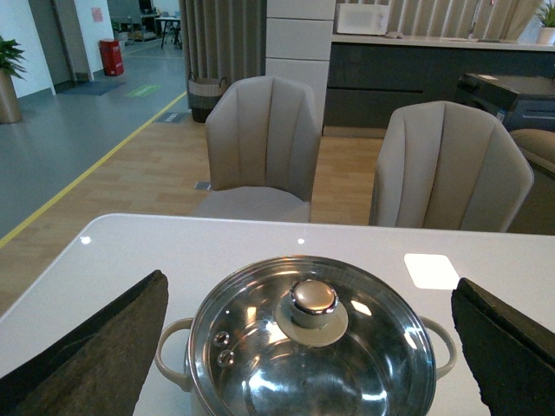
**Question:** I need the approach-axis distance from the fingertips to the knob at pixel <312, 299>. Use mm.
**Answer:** 153

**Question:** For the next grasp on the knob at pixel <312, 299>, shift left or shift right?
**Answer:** right

